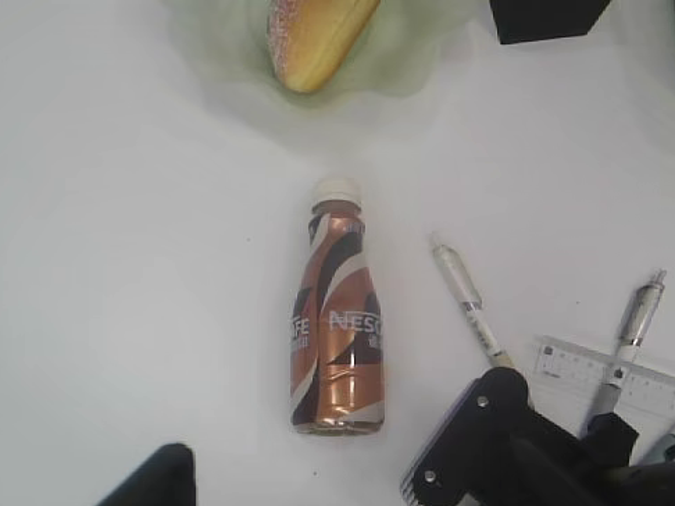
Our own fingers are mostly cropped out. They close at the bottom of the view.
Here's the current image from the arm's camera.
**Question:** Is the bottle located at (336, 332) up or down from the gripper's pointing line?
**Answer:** down

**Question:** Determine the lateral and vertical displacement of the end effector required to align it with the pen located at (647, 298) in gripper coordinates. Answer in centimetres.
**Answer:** 21.4 centimetres right / 9.1 centimetres down

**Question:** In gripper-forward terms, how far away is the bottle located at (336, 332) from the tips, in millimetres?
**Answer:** 271 millimetres

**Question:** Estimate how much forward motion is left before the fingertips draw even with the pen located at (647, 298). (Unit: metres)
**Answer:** 0.351 metres

